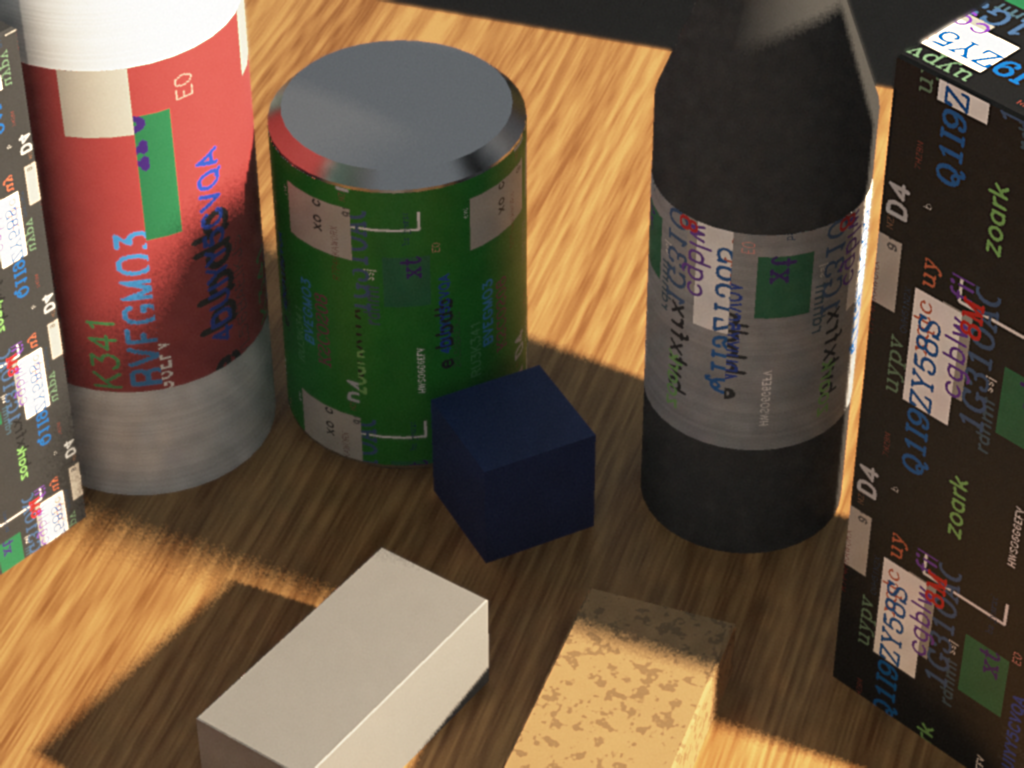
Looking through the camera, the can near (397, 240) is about 0.750 m away.
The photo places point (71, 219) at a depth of 0.738 m.
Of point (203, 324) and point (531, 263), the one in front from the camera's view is point (203, 324).
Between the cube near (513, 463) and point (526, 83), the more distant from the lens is point (526, 83).
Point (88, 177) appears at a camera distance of 0.727 m.
